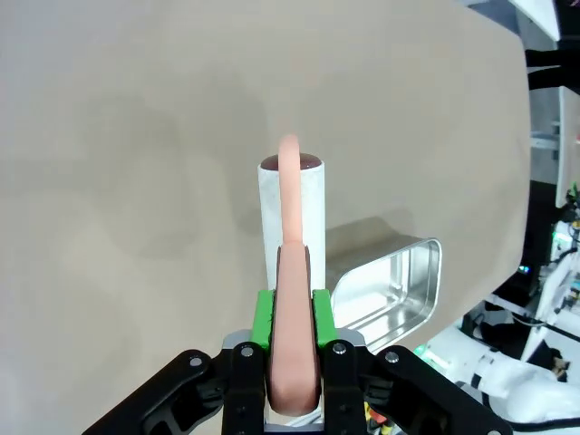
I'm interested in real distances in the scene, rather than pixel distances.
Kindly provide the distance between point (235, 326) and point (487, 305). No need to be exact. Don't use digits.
One hundred inches.
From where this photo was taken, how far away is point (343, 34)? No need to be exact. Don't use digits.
Thirteen inches.
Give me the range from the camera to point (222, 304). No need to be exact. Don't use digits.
Thirteen inches.
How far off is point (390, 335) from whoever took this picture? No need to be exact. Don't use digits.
Sixteen inches.
